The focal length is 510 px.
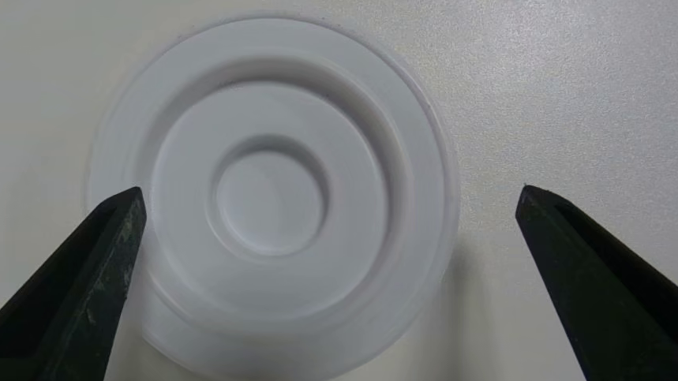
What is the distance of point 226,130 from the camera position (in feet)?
0.482

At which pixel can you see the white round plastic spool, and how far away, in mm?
[271,196], 155 mm

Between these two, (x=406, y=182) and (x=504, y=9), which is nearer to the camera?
(x=406, y=182)

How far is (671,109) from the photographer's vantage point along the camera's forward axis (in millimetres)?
164

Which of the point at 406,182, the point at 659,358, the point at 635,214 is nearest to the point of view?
the point at 659,358

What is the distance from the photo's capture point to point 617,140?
164mm

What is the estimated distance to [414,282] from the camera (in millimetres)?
134

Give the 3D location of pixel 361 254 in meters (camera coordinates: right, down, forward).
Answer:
(0.006, 0.018, 0.142)

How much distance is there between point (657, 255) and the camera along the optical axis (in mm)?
162

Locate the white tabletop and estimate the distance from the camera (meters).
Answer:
(617, 70), 0.165 meters

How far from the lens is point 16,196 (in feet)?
0.584

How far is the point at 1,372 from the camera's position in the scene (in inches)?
2.57

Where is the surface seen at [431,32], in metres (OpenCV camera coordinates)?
(0.029, -0.051, 0.169)

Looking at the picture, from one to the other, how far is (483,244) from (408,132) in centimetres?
5.3

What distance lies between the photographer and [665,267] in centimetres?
16.2

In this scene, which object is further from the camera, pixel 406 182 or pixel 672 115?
pixel 672 115

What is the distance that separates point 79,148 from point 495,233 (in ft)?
0.480

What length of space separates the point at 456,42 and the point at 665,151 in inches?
2.81

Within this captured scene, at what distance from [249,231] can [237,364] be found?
0.040m
